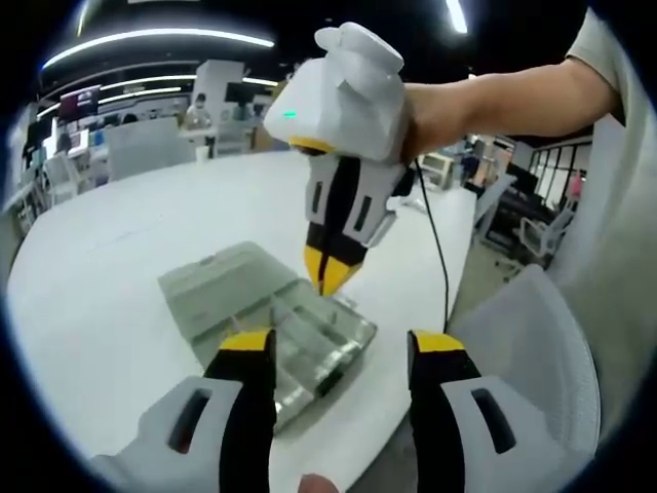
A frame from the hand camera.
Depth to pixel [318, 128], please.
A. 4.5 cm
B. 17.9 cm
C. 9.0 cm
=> C. 9.0 cm
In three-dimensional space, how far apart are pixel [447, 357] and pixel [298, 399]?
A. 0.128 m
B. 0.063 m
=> A. 0.128 m
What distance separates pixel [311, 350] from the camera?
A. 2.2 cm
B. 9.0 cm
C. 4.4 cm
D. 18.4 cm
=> D. 18.4 cm
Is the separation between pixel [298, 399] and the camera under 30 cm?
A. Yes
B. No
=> A. Yes
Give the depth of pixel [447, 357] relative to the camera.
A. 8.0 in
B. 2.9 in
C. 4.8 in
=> B. 2.9 in
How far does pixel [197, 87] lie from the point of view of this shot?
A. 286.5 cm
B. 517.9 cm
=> A. 286.5 cm
